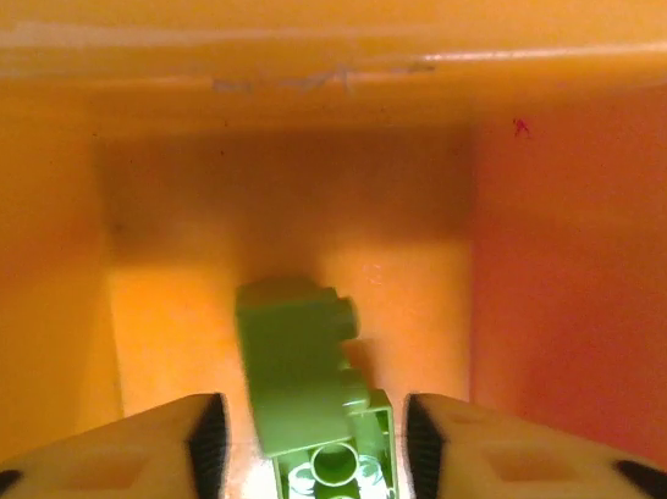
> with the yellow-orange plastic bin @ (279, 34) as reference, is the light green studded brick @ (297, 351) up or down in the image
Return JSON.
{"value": "down"}
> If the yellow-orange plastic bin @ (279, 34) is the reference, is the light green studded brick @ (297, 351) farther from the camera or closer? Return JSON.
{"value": "farther"}
